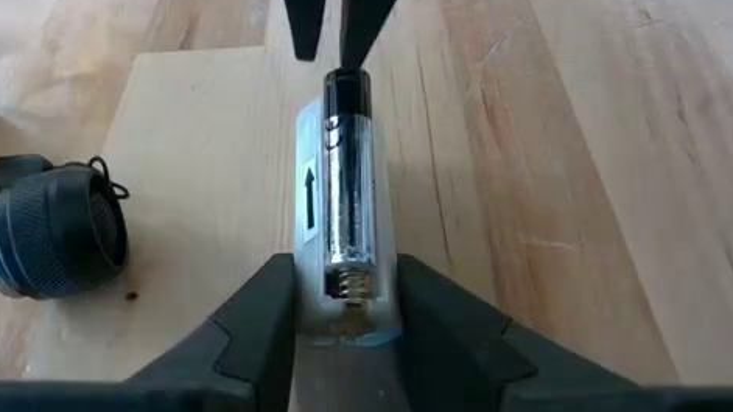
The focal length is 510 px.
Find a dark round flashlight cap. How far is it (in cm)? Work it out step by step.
Position in the image: (49, 249)
Edge pixels: (31, 176), (65, 294)
Size in the image = √((65 − 31)² + (294 − 176)²) = 123 px
Real size ≈ 2.6 cm
Distance from the camera = focal length × real size ÷ size in the image = 510 × 2.6 ÷ 123 = 10.8 cm
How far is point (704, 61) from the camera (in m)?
0.134
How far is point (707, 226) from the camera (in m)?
0.107
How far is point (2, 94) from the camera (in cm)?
16.1
